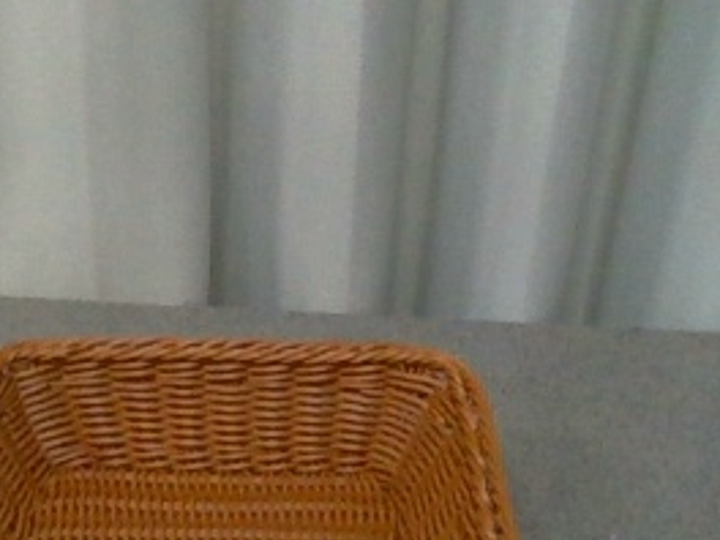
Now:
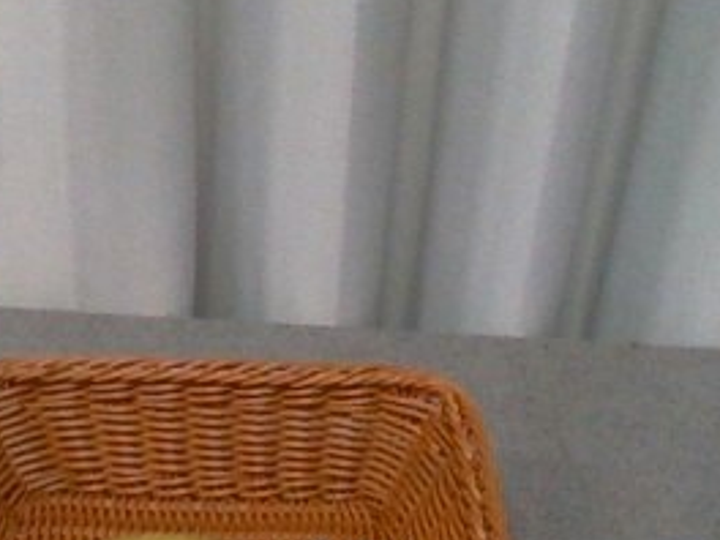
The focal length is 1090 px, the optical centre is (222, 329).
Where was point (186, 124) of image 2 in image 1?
[201, 118]
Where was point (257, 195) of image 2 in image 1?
[270, 186]
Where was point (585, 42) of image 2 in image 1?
[583, 35]
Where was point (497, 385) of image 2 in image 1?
[503, 368]
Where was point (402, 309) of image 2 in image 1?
[411, 297]
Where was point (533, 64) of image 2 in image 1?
[534, 57]
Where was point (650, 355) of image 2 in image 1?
[651, 339]
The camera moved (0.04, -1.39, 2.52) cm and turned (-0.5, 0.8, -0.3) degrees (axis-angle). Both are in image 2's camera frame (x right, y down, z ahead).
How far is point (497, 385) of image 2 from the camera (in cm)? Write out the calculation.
In image 1: (503, 368)
Lens distortion: small
Corrected for the turn = (503, 368) rotated by (0.5, -0.8, 0.3) degrees = (487, 360)
Shift in y = 360 − 385 = -25 px
Pixels from centre = 360 − 329 = 31 px
Depth = (focal length × move down − pixels from centre × move ahead) ÷ shift = (1090 × (-1.39) − 31 × 2.52) ÷ (-25) = (-1515.1 − 78.12) ÷ (-25) = -1593.22 ÷ (-25) = 63.7 cm
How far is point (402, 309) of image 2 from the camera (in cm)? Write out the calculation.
In image 1: (411, 297)
Lens distortion: small
Corrected for the turn = (411, 297) rotated by (0.5, -0.8, 0.3) degrees = (396, 289)
Shift in y = 289 − 309 = -20 px
Pixels from centre = 289 − 329 = -40 px
Depth = (focal length × move down − pixels from centre × move ahead) ÷ shift = (1090 × (-1.39) − (-40) × 2.52) ÷ (-20) = (-1515.1 − (-100.8)) ÷ (-20) = -1414.3 ÷ (-20) = 70.7 cm
